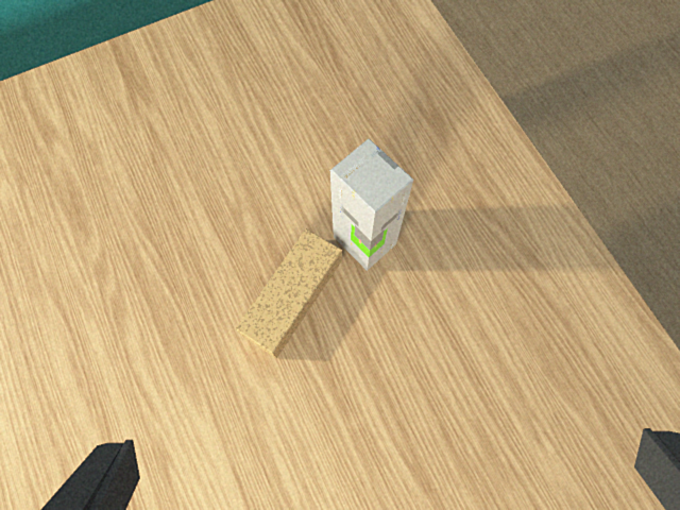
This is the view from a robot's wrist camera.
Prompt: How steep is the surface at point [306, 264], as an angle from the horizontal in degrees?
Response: 0°

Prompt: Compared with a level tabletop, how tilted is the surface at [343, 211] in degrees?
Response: 90°

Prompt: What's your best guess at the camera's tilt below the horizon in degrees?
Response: 71°

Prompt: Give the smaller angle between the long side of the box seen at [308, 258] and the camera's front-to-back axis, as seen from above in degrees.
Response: 34°

